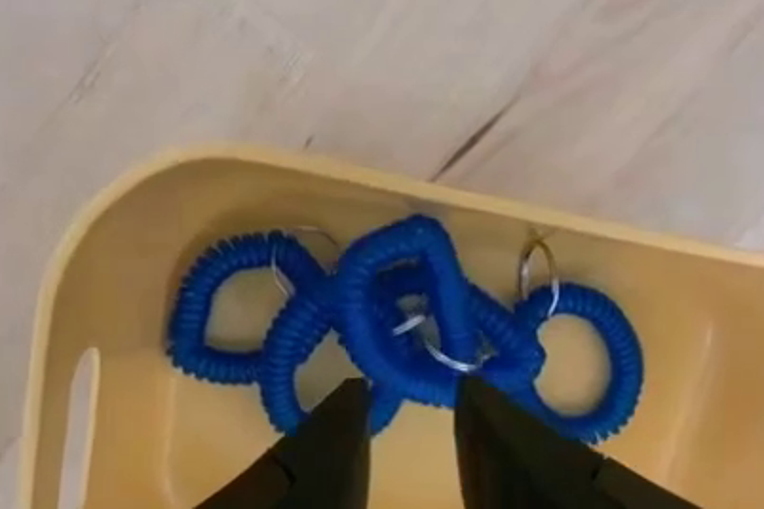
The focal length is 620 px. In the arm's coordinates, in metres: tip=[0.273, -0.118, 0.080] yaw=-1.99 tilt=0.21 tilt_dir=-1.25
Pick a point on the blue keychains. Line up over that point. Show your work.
Blue keychains: pixel (409, 312)
Spot straight below the gripper: (334, 318)
Gap right in the picture ≈ 0.023 m
Gap up in the picture ≈ -0.001 m
Picture right, in the arm's axes = (cos(yaw), sin(yaw)) = (cos(-1.99), sin(-1.99)) = (-0.407, -0.913)
Picture up, in the arm's axes = (-sin(yaw), cos(yaw)) = (0.913, -0.407)
Move = gap right · picture right + gap up · picture up = 0.023 · (-0.407, -0.913) + (-0.001) · (0.913, -0.407) = (-0.010, -0.021) m
Goal = tip + move = (0.273, -0.118) + (-0.010, -0.021) = (0.263, -0.139) m
Distance to move = √((-0.010)² + (-0.021)²) = 0.023 m
Lined up before the move (within 0.02 m)? 0.023 ≥ 0.02, so no
